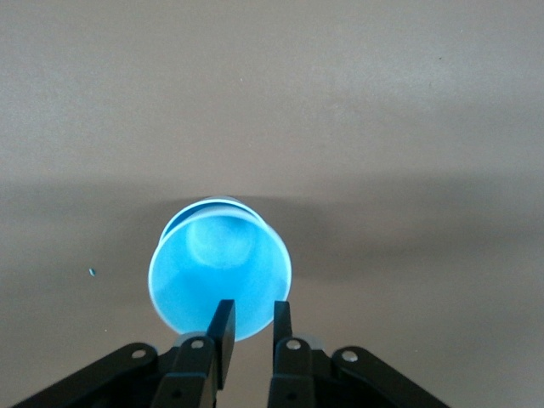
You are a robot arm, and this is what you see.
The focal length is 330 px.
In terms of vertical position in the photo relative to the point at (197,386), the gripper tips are further up.
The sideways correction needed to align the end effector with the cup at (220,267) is 1.4 inches left.
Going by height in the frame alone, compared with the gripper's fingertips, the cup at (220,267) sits higher.
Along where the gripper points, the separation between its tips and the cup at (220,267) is 4.3 inches.
